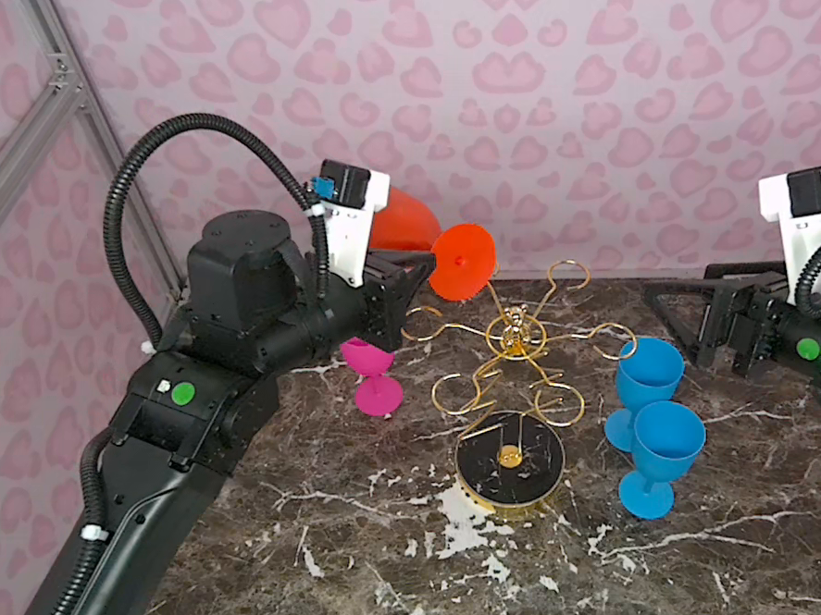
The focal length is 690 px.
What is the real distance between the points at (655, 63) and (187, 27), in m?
0.639
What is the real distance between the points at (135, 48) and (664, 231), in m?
0.859
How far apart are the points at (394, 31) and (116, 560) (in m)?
0.770
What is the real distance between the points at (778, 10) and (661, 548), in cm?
73.2
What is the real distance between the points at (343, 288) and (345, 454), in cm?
51.3
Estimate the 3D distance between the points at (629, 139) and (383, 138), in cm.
37.8
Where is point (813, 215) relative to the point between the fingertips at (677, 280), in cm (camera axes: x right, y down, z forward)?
5.8, -3.5, -10.9
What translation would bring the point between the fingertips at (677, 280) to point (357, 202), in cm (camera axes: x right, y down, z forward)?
-25.6, -5.7, -4.2
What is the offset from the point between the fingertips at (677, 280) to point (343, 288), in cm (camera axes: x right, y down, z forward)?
-27.0, 0.8, -2.8
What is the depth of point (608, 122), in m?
1.039
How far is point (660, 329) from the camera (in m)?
1.155
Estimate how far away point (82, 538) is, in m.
0.409
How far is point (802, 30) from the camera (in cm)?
93.5
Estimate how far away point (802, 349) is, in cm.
47.6
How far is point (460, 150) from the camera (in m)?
1.081
